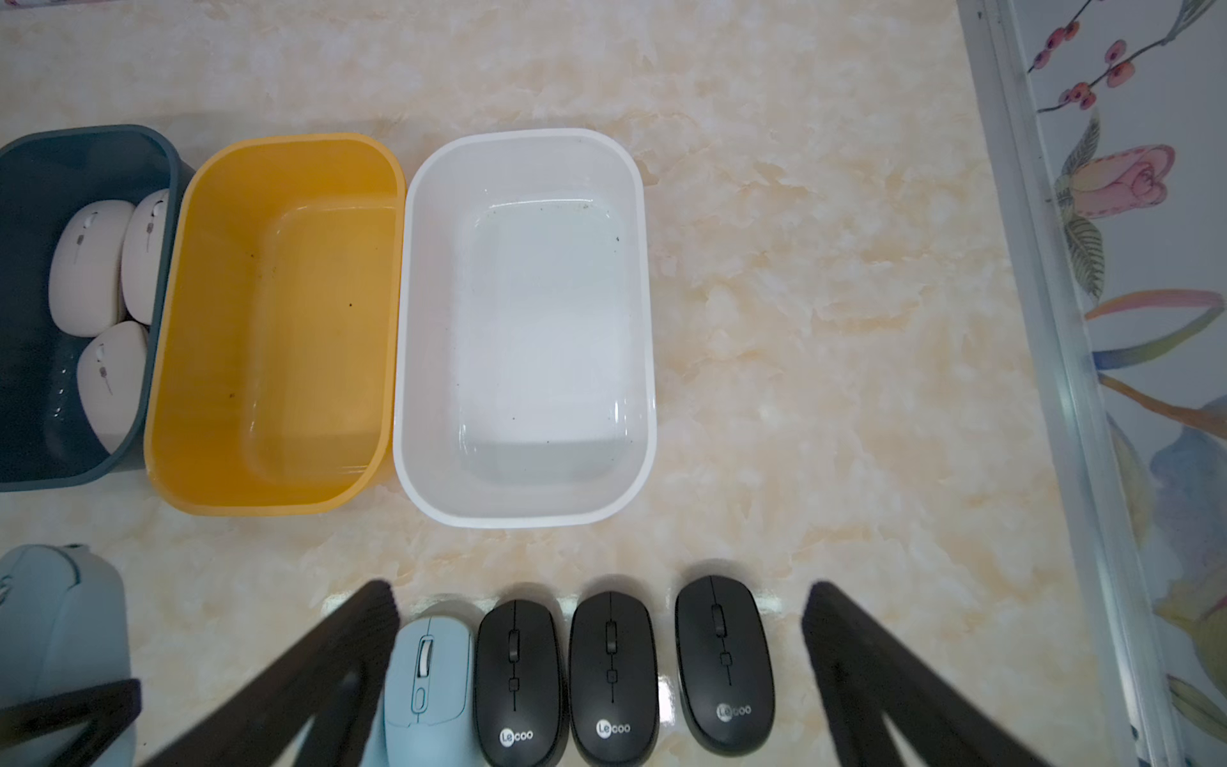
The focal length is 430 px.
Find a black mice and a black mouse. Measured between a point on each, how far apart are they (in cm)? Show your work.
Black mice: at (517, 664), depth ≈ 27.5 cm
Black mouse: at (722, 640), depth ≈ 27.1 cm
Difference in the image plane ≈ 13.1 cm
Depth difference = 27.5 - 27.1 = 0.4 cm
Total distance = √(difference in the image plane² + depth difference²) = √(13.1² + 0.4²) = 13.1 cm
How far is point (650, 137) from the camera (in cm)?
36.6
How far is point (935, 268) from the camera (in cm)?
33.3
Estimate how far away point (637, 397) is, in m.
0.291
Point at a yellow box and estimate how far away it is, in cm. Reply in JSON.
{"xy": [275, 371], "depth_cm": 34.4}
